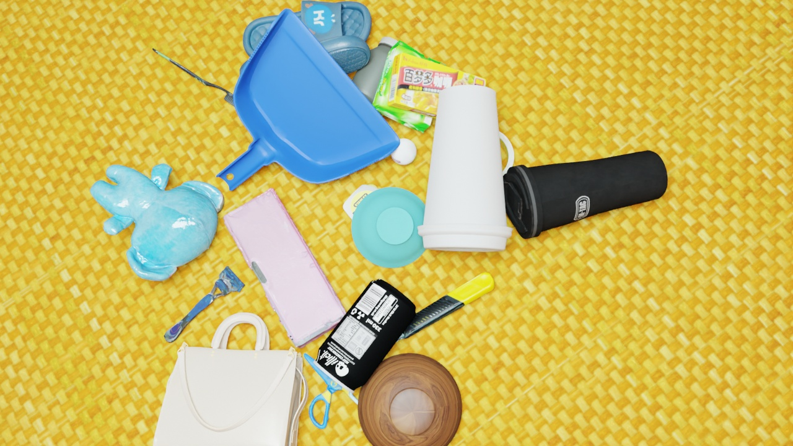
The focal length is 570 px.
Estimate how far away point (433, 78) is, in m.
0.841
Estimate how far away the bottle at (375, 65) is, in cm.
89.0
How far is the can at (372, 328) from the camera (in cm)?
79.1
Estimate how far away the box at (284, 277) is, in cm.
84.4
